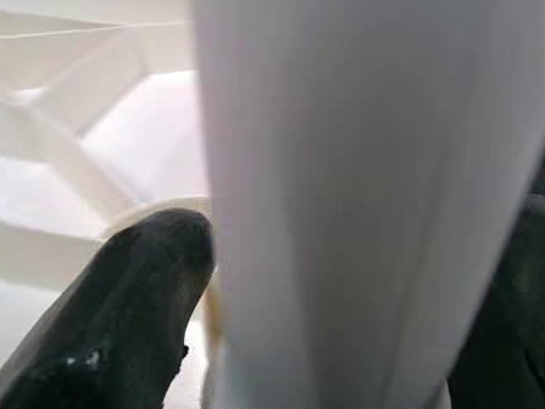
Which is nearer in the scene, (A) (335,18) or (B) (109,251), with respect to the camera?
(A) (335,18)

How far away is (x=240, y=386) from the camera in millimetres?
78

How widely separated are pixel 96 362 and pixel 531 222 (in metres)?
0.07

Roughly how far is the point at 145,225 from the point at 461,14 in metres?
0.06

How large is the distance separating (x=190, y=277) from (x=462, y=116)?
0.05 metres

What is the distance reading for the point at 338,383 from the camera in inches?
2.60

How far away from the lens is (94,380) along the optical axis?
6.0 cm

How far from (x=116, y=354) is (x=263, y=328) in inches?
0.81

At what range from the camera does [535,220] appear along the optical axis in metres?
0.07

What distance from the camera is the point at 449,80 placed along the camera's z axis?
0.190 feet

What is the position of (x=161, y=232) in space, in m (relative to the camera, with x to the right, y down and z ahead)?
(-0.018, 0.004, 0.078)

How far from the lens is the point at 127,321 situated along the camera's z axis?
0.210 ft

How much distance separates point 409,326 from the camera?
6.5 cm

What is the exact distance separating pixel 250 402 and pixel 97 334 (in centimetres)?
2.8

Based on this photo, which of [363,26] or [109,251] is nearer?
[363,26]

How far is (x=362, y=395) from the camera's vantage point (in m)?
0.07

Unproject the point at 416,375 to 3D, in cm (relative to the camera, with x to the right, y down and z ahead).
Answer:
(2.1, 2.4, 6.9)

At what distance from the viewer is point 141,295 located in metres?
0.07

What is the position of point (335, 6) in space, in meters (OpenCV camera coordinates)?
(0.007, -0.023, 0.054)
